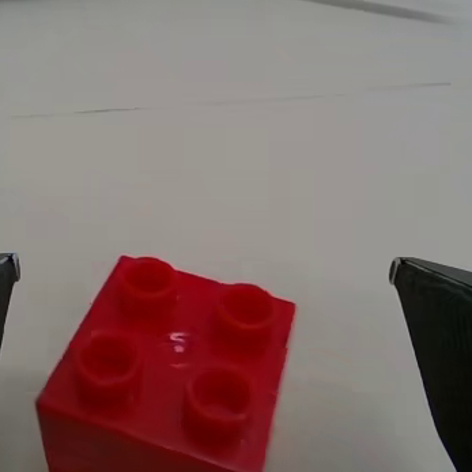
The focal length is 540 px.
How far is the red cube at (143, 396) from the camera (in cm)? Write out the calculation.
Real span ≈ 3.4 cm
Opposite edges: (57, 364), (269, 443)
Span in pixels = sqrt((269 - 57)^2 + (443 - 364)^2) = 226 px
Depth = focal length * real span / span in pixels = 540 * 3.4 / 226 = 8.1 cm
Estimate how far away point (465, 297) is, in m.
0.076
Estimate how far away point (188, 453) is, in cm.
7.5
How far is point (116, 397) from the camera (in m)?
0.079
